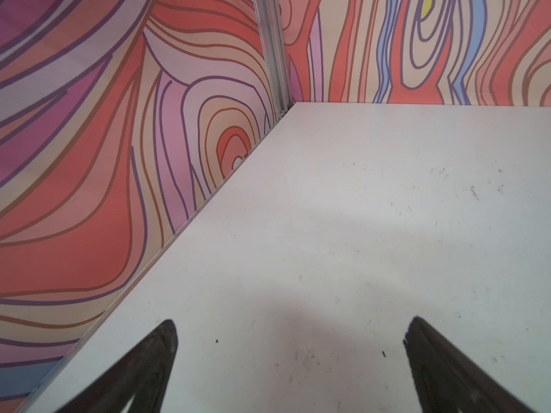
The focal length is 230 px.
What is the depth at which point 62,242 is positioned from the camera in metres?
0.254

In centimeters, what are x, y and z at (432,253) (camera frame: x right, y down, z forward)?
(14.6, 4.1, 20.5)

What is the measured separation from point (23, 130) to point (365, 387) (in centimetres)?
33.8

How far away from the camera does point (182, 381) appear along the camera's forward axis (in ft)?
0.605

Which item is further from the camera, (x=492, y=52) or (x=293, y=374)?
(x=492, y=52)

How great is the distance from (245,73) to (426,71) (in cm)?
32.7

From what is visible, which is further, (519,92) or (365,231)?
(519,92)

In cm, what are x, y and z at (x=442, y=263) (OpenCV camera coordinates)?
(14.9, 4.8, 19.7)

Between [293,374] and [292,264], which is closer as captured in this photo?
[293,374]

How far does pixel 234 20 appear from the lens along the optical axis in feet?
1.292

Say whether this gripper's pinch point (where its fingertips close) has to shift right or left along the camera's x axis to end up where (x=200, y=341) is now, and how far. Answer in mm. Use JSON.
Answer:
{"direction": "left", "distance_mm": 68}

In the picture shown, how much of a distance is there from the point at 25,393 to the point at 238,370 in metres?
0.217

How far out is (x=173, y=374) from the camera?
0.622 feet

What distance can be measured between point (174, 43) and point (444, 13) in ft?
1.325

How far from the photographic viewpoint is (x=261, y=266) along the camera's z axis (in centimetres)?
23.8

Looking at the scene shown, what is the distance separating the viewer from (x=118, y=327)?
0.750 ft

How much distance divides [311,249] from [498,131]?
1.021 feet

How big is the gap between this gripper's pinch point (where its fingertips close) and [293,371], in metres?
0.100

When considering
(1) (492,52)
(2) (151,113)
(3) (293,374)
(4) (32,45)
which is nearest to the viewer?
(3) (293,374)

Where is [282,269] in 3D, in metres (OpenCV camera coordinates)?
(0.008, 0.059, 0.230)

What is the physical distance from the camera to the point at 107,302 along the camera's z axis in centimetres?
30.1

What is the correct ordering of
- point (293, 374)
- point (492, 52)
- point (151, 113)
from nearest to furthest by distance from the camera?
point (293, 374) → point (151, 113) → point (492, 52)

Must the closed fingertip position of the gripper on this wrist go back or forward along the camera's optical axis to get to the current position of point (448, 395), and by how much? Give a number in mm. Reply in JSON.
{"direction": "back", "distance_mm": 24}

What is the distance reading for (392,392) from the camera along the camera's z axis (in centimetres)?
14.9

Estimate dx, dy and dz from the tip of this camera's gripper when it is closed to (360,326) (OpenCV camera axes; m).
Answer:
(0.062, 0.039, 0.085)

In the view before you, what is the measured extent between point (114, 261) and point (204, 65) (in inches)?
11.32

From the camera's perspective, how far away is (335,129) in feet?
1.286
